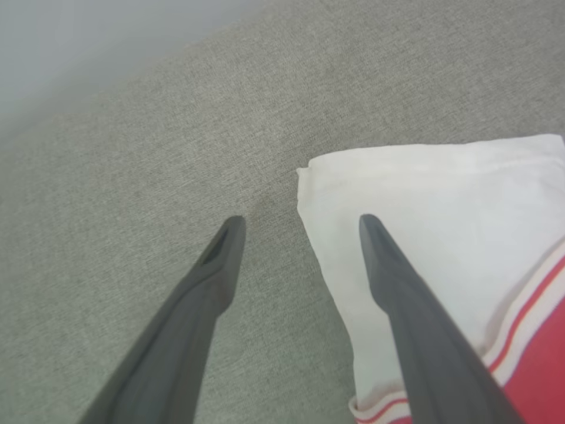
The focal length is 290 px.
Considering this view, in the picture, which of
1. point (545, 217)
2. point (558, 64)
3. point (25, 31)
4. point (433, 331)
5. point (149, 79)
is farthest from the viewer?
point (25, 31)

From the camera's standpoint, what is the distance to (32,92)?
341 mm

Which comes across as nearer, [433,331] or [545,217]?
[433,331]

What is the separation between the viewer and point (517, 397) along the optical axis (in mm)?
122

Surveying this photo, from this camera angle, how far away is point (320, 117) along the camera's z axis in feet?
0.566

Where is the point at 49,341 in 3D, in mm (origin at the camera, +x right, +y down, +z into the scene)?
(-134, 75, 178)

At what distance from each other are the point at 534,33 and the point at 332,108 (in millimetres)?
137

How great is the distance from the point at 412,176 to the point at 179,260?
13.8 cm

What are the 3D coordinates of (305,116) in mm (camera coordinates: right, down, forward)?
(14, -58, 175)

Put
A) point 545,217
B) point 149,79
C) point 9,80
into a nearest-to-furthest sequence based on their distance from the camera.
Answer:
point 545,217 < point 149,79 < point 9,80

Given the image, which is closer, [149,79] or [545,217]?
[545,217]

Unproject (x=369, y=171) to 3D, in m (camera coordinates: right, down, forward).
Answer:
(0.047, -0.022, 0.151)

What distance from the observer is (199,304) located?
0.251 ft

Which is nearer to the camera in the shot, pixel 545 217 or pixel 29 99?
pixel 545 217

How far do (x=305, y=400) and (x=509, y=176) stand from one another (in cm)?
15.3

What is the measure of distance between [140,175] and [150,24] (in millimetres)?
224

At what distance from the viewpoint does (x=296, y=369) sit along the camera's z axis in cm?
14.7

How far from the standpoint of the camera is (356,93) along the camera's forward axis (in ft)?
0.561

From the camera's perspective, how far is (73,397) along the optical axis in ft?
0.552

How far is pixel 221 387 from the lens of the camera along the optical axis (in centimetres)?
15.3

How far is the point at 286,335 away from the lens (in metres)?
0.151

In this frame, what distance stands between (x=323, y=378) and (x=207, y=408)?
0.062m

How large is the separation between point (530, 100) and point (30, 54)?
0.436m
